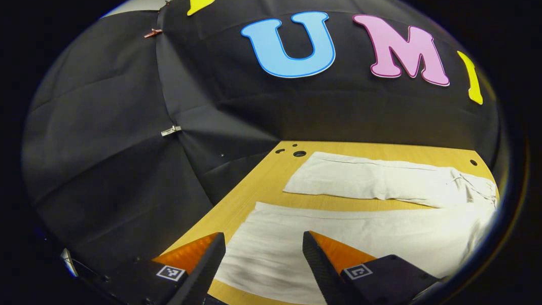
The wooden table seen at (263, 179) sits 0.562 meters from the camera.
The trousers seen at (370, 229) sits 0.257 meters from the camera.
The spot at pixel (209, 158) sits 0.804 meters from the camera.
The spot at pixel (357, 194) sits 0.381 meters from the camera.
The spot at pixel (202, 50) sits 0.545 meters from the camera.
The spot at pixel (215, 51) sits 0.542 meters from the camera.
